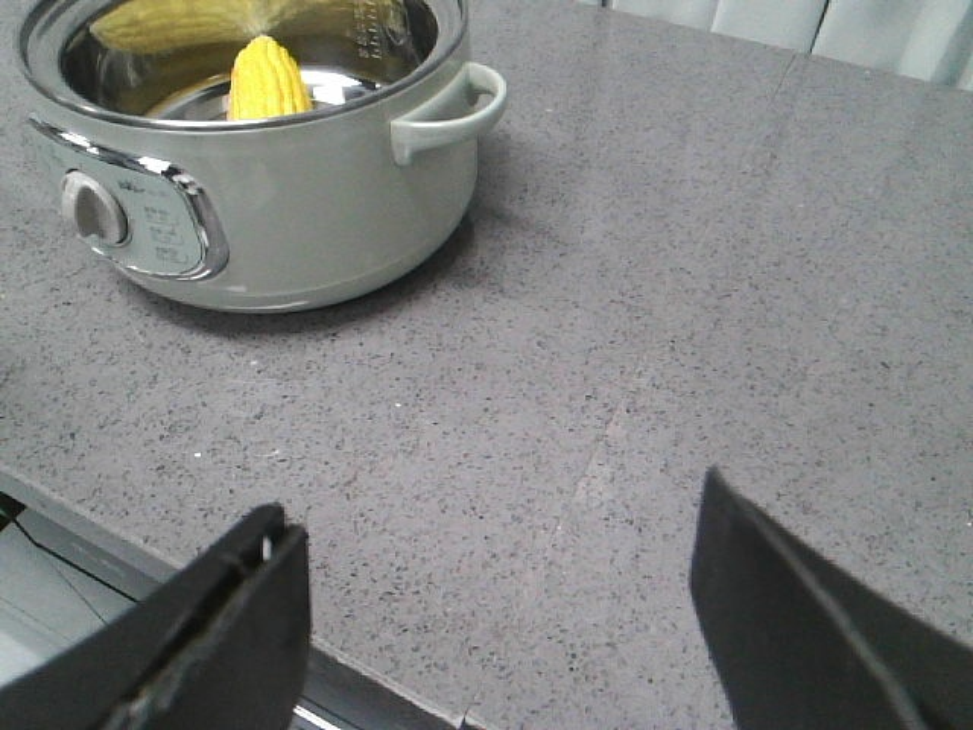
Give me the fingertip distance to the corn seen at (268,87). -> around 15.4 in
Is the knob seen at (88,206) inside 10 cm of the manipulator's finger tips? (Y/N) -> N
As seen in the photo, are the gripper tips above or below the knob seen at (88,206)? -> below
